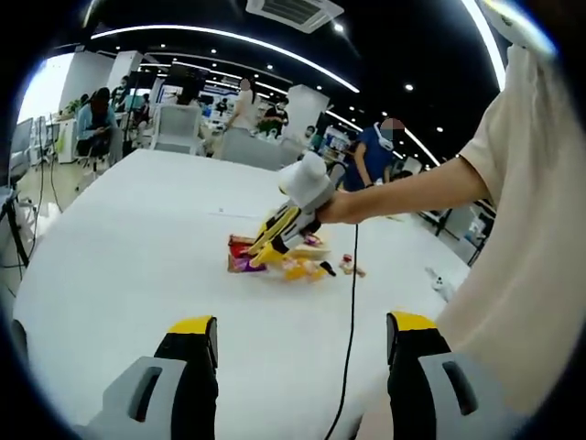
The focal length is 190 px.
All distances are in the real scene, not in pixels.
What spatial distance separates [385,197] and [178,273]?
37.6 centimetres

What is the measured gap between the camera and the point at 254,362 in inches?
8.49

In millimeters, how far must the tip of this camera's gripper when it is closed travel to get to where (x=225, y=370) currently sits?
178

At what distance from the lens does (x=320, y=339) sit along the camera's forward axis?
11.40 inches

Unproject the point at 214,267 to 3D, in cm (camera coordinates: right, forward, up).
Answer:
(-16.1, 34.4, -8.0)

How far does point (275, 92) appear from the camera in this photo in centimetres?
524.5

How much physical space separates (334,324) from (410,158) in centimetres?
610.4

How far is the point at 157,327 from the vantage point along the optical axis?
191 millimetres

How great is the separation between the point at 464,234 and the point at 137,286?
19.464ft

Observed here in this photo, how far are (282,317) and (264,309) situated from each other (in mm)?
35

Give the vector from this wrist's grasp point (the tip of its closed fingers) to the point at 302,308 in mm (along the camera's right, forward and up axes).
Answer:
(10, 217, -105)

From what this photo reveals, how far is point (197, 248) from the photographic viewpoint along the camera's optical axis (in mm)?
364

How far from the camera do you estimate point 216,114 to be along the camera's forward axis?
5.042 meters

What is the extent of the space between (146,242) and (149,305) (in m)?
0.155

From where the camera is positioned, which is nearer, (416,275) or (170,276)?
(170,276)

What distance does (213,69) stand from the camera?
4190 mm

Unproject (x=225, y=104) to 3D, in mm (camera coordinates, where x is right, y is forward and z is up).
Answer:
(-2350, 5078, 3899)

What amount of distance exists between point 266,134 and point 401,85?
297.3 cm

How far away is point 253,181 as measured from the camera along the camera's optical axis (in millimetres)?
867

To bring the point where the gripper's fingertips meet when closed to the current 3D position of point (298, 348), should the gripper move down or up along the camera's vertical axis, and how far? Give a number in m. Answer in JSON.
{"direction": "down", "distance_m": 0.142}

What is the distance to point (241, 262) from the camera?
14.45 inches

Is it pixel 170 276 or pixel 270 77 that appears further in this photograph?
pixel 270 77

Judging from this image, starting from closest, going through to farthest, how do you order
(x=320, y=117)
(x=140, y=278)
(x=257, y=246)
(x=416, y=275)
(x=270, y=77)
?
1. (x=140, y=278)
2. (x=257, y=246)
3. (x=416, y=275)
4. (x=320, y=117)
5. (x=270, y=77)

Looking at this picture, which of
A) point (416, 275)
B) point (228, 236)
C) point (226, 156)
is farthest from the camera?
point (226, 156)

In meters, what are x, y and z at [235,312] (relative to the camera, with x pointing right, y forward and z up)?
(-0.101, 0.280, -0.139)

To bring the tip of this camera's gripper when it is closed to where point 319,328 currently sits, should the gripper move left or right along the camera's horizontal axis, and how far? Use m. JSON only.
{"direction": "right", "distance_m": 0.039}

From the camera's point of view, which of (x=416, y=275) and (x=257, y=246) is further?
(x=416, y=275)
